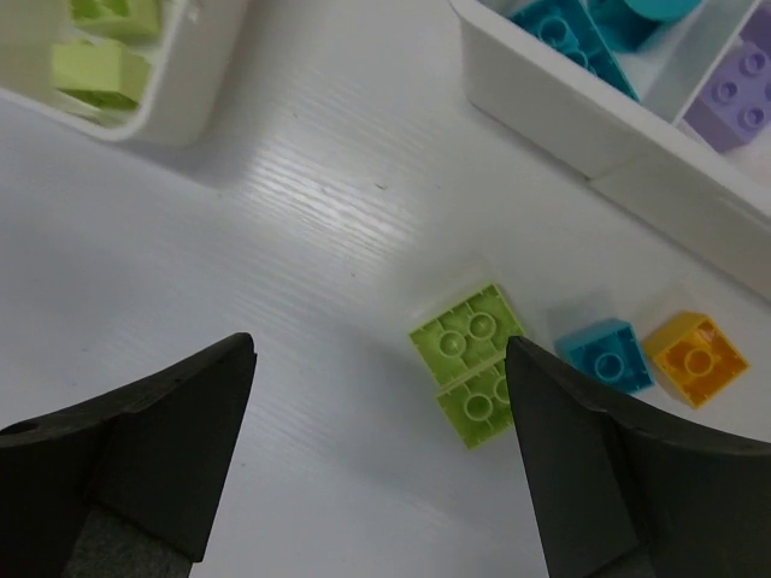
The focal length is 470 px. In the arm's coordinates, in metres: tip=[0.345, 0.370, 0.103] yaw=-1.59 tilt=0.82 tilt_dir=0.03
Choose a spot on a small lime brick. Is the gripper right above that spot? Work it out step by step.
Small lime brick: pixel (100, 75)
Where the gripper would land: (395, 315)
Gap right in the image: about -0.126 m
Gap up in the image: about 0.108 m
Image right, in the arm's axes = (cos(yaw), sin(yaw)) = (cos(-1.59), sin(-1.59)) = (-0.019, -1.000)
Image up, in the arm's axes = (-sin(yaw), cos(yaw)) = (1.000, -0.019)
Move = gap right * image right + gap up * image up = -0.126 * (-0.019, -1.000) + 0.108 * (1.000, -0.019) = (0.110, 0.124) m
Goal = tip + move = (0.345, 0.370) + (0.110, 0.124) = (0.455, 0.494) m
Distance to move = sqrt(0.110^2 + 0.124^2) = 0.166 m
Lined up (within 0.02 m)? 0.166 >= 0.02, so no
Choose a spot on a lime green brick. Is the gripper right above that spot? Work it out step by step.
Lime green brick: pixel (475, 403)
Where the gripper would land: (395, 315)
Gap right in the image: about 0.039 m
Gap up in the image: about -0.039 m
Image right, in the arm's axes = (cos(yaw), sin(yaw)) = (cos(-1.59), sin(-1.59)) = (-0.019, -1.000)
Image up, in the arm's axes = (-sin(yaw), cos(yaw)) = (1.000, -0.019)
Move = gap right * image right + gap up * image up = 0.039 * (-0.019, -1.000) + (-0.039) * (1.000, -0.019) = (-0.040, -0.038) m
Goal = tip + move = (0.345, 0.370) + (-0.040, -0.038) = (0.305, 0.332) m
Distance to move = sqrt((-0.040)^2 + (-0.038)^2) = 0.055 m
Lined up (within 0.02 m)? 0.055 >= 0.02, so no
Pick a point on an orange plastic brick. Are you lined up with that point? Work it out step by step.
Orange plastic brick: pixel (689, 348)
Where the gripper would land: (395, 315)
Gap right in the image: about 0.137 m
Gap up in the image: about -0.012 m
Image right, in the arm's axes = (cos(yaw), sin(yaw)) = (cos(-1.59), sin(-1.59)) = (-0.019, -1.000)
Image up, in the arm's axes = (-sin(yaw), cos(yaw)) = (1.000, -0.019)
Move = gap right * image right + gap up * image up = 0.137 * (-0.019, -1.000) + (-0.012) * (1.000, -0.019) = (-0.015, -0.137) m
Goal = tip + move = (0.345, 0.370) + (-0.015, -0.137) = (0.330, 0.233) m
Distance to move = sqrt((-0.015)^2 + (-0.137)^2) = 0.138 m
Lined up (within 0.02 m)? 0.138 >= 0.02, so no
